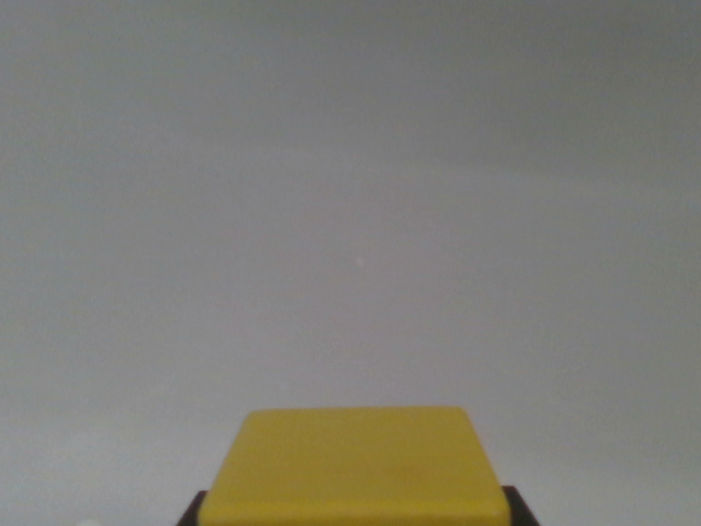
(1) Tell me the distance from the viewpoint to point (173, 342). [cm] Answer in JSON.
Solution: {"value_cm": 34.5}
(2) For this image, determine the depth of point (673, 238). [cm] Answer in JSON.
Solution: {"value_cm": 33.9}
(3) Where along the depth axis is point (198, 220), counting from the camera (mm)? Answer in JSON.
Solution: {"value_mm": 338}
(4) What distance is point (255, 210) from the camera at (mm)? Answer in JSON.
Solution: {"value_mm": 338}
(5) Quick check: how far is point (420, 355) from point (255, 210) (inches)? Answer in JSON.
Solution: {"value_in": 4.0}
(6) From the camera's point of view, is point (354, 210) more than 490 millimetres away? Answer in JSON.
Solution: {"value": false}
